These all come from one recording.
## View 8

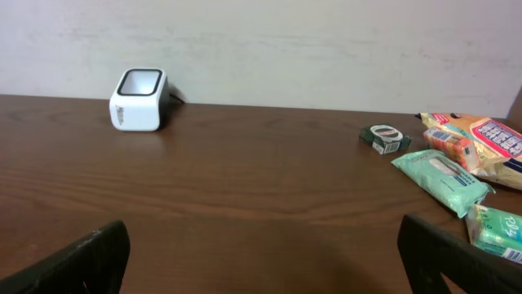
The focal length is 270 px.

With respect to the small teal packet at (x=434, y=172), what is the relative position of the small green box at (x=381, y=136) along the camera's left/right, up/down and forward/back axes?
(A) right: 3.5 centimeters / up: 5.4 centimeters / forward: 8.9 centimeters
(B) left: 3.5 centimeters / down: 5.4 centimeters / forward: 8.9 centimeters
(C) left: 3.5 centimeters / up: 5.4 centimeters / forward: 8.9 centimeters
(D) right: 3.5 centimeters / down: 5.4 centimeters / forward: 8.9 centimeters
(C) left: 3.5 centimeters / up: 5.4 centimeters / forward: 8.9 centimeters
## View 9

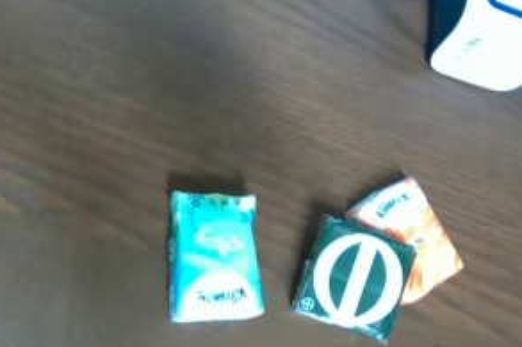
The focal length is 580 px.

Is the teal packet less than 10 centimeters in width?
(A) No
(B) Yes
(B) Yes
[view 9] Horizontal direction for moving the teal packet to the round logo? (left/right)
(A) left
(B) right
(B) right
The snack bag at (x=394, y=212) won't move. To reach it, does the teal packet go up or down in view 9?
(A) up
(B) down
(A) up
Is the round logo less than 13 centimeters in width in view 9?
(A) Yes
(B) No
(A) Yes
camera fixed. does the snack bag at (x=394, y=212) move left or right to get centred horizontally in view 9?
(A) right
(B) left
(B) left
